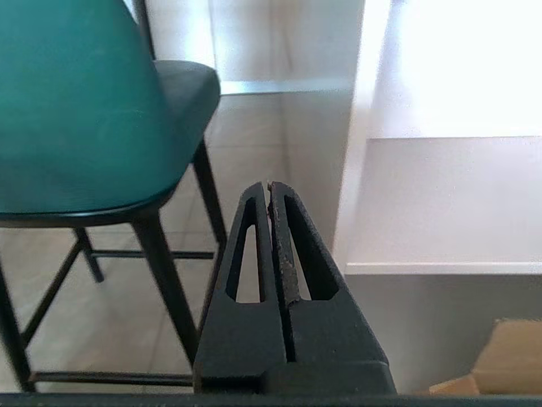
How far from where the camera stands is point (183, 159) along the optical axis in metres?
0.443

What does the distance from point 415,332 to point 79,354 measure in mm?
764

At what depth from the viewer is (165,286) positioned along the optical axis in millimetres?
519

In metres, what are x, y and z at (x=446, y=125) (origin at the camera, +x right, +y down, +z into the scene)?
(0.310, -0.139, 0.664)

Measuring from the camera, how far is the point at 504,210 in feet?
1.688

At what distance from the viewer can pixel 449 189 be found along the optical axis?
1.811 ft

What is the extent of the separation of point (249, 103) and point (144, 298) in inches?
53.47

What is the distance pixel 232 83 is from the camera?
2.086 m

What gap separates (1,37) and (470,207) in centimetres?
56.0

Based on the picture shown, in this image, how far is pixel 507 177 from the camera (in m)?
0.573

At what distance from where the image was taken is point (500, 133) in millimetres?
675

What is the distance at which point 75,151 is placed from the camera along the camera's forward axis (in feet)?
1.071

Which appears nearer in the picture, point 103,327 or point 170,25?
point 103,327

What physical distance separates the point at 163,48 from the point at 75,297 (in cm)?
147.9

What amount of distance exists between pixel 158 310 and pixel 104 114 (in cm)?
73.2

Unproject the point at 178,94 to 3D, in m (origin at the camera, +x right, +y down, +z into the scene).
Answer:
(-0.130, -0.151, 0.493)

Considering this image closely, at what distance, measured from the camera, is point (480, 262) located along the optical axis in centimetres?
44.1

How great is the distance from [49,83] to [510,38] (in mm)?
619

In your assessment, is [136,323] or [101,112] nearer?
[101,112]

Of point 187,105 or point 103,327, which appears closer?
point 187,105

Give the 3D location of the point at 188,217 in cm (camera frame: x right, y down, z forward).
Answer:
(-28.8, 5.1, 124.1)

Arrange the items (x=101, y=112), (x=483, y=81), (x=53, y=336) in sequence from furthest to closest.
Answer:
1. (x=53, y=336)
2. (x=483, y=81)
3. (x=101, y=112)

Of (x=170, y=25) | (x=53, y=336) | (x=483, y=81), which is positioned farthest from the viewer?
(x=170, y=25)
